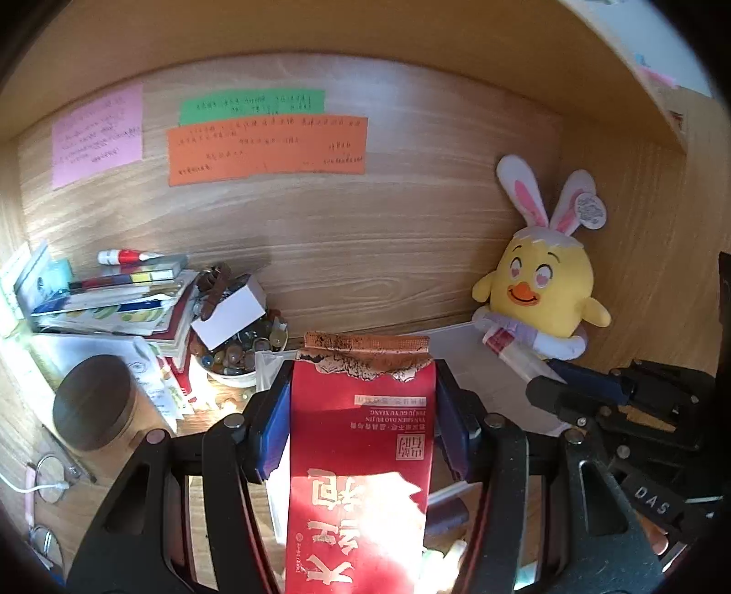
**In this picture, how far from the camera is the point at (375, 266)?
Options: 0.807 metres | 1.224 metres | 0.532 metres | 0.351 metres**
0.351 metres

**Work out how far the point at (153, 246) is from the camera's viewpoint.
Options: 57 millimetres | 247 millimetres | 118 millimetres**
247 millimetres

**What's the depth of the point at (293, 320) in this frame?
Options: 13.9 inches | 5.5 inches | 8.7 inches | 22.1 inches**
13.9 inches

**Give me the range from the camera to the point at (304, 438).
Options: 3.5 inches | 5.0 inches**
3.5 inches

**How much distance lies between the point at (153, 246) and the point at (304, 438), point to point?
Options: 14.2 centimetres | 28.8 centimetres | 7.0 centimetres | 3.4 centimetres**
28.8 centimetres

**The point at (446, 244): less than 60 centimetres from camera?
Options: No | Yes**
Yes

